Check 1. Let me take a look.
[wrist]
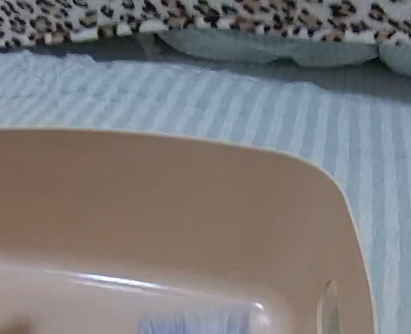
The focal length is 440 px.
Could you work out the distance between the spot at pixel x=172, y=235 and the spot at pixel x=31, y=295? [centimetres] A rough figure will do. 11 centimetres
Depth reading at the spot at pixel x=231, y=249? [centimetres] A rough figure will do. 28 centimetres
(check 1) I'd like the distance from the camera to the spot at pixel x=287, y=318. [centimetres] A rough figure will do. 27 centimetres
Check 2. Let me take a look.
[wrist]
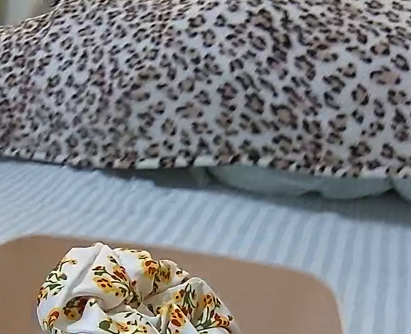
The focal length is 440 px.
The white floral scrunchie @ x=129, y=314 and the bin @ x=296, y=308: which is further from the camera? The bin
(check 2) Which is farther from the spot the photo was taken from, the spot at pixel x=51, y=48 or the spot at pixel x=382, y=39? The spot at pixel x=51, y=48
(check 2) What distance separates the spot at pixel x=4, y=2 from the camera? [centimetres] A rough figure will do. 147 centimetres
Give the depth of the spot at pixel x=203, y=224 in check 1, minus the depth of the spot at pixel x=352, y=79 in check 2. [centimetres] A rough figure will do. -32 centimetres
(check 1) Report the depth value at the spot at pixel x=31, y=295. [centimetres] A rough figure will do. 29 centimetres
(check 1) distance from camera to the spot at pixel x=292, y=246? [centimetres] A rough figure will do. 26 centimetres
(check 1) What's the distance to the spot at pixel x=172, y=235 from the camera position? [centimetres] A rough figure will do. 28 centimetres
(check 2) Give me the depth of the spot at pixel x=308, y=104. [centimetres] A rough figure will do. 62 centimetres
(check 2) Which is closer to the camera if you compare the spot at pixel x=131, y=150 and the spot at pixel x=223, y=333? The spot at pixel x=223, y=333
